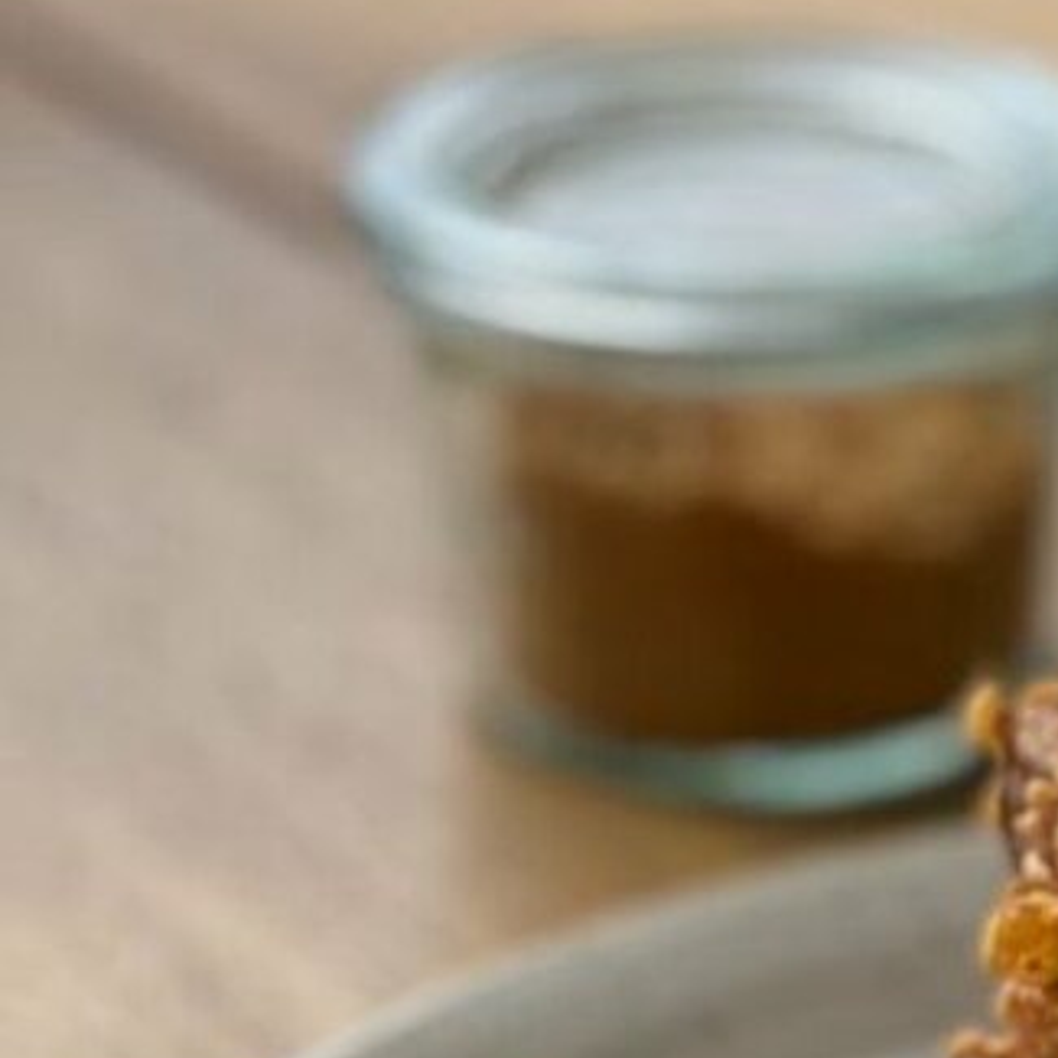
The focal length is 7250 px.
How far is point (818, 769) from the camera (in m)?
0.63
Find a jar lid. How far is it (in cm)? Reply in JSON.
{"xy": [747, 196], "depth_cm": 64.7}
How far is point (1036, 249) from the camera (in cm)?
63.0
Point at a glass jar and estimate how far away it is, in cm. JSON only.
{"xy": [747, 385], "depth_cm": 62.1}
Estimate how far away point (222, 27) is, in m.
0.79
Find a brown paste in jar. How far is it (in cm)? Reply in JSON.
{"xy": [763, 551], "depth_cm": 62.9}
